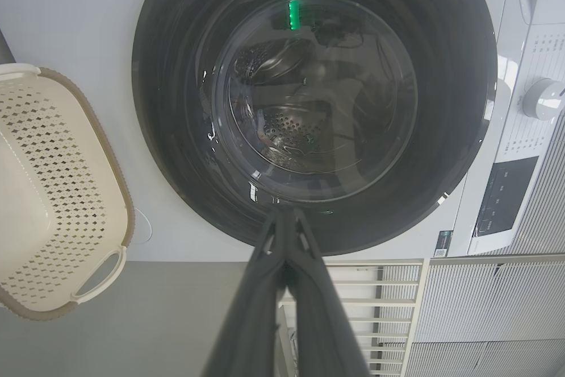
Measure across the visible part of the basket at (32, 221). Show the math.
Physical size ~ 29.7 cm
Opposite edges: (32, 66), (32, 318)
Size in pixels = 318 - 66 = 252 px
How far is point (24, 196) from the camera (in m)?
0.414
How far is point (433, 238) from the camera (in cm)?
49.4
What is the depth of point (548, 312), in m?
0.818
